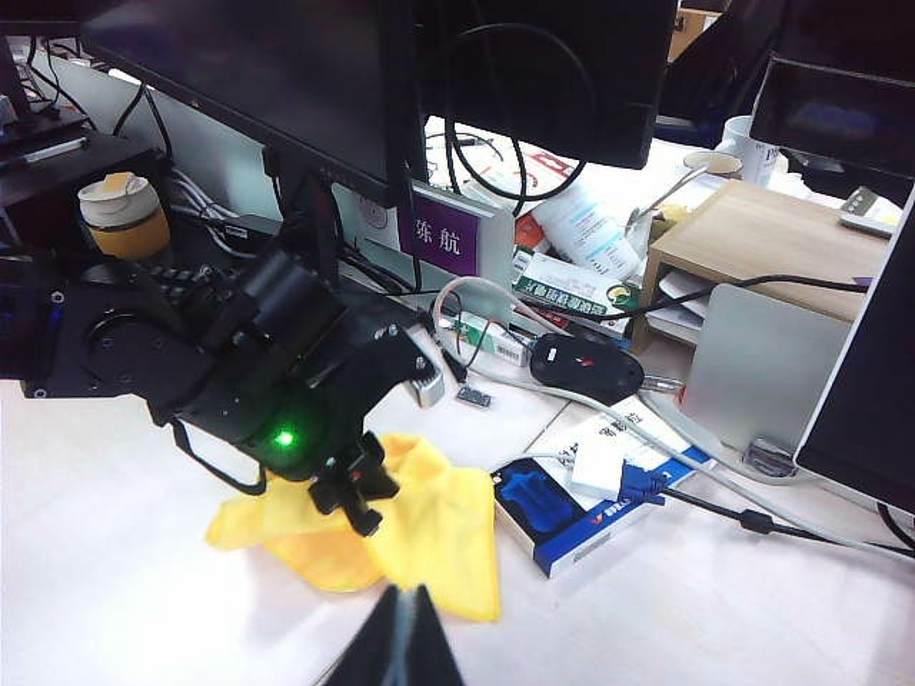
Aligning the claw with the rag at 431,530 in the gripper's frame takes 0.024 m to the left and 0.303 m down.
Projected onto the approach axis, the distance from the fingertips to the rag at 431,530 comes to 0.287 m.
